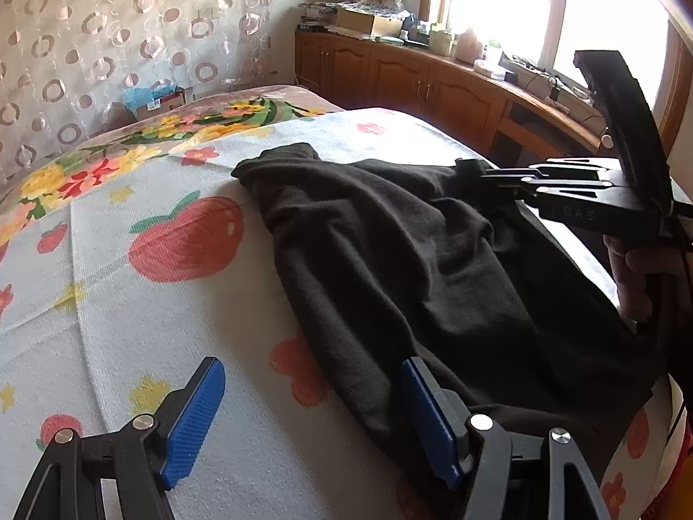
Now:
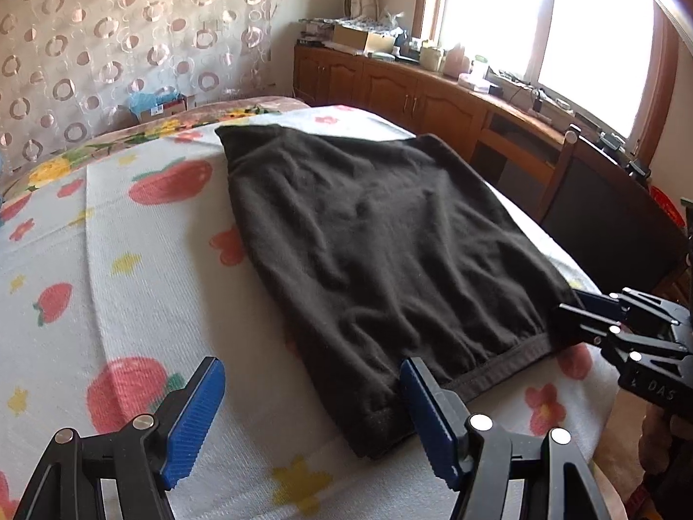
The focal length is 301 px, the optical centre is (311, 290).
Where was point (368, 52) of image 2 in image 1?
[375, 36]
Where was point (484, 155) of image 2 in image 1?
[502, 145]
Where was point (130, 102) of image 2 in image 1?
[124, 98]
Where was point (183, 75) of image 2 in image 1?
[180, 67]
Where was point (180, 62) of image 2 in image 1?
[176, 53]
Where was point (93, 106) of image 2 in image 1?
[86, 105]
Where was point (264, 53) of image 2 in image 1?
[263, 40]
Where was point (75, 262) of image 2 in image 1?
[75, 381]
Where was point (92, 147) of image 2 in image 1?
[86, 150]
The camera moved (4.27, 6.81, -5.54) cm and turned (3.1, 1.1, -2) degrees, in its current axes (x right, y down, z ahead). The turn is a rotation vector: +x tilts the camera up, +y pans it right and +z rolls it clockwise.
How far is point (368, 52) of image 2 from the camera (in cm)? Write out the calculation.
Same point in image 1: (375, 36)
Lens distortion: too large to triangulate
Estimated depth ≈ 124.7 cm
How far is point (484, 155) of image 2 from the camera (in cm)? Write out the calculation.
Same point in image 1: (502, 145)
Lens distortion: too large to triangulate
Estimated depth ≈ 108.6 cm
